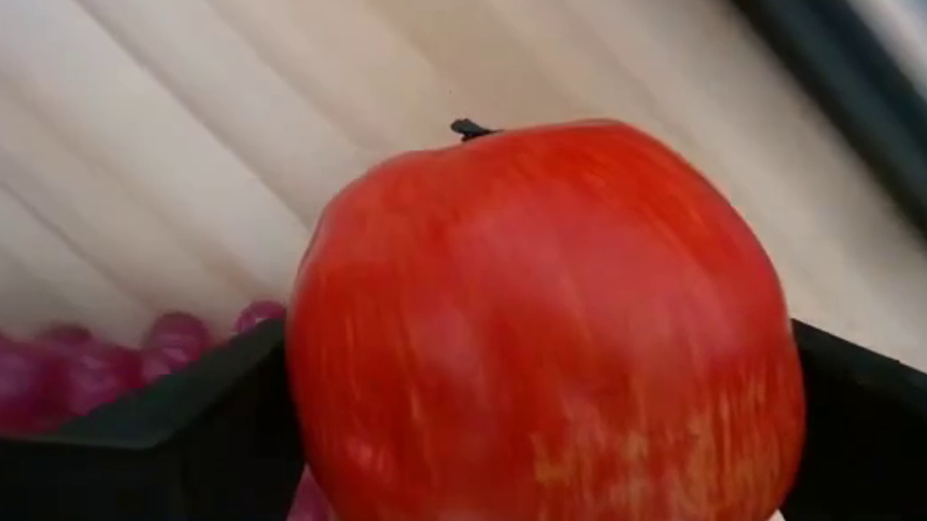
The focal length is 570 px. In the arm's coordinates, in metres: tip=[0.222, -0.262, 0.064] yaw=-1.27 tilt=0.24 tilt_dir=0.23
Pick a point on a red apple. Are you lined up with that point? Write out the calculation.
Red apple: pixel (541, 327)
Spot straight below the gripper: (530, 311)
Offset right in the image ≈ -0.003 m
Offset up in the image ≈ 0.009 m (measured parallel to the ground, though from here the point appears below the landing spot)
Image right, in the arm's axes = (cos(yaw), sin(yaw)) = (cos(-1.27), sin(-1.27)) = (0.296, -0.955)
Image up, in the arm's axes = (-sin(yaw), cos(yaw)) = (0.955, 0.296)
Move = offset right × image right + offset up × image up = -0.003 × (0.296, -0.955) + 0.009 × (0.955, 0.296) = (0.008, 0.006) m
New position = tip + move = (0.222, -0.262) + (0.008, 0.006) = (0.230, -0.256) m
Length of the move = √(0.008² + 0.006²) = 0.010 m
Lined up (within 0.02 m)? 0.010 < 0.02, so yes
